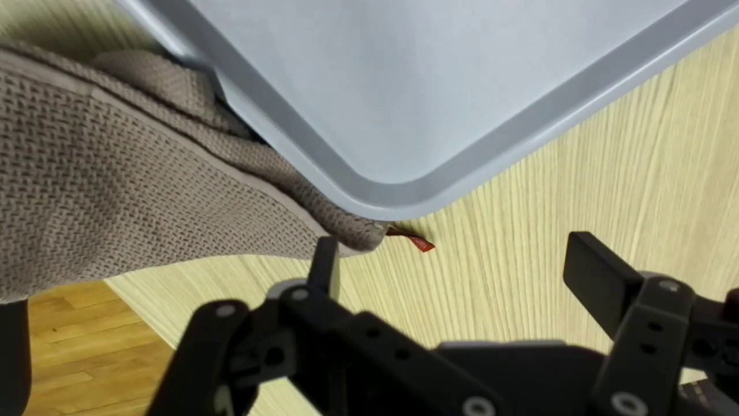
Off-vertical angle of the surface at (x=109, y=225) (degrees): 46°
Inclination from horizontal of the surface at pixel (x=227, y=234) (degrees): 9°
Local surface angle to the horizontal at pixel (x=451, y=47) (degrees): 0°
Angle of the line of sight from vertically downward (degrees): 38°
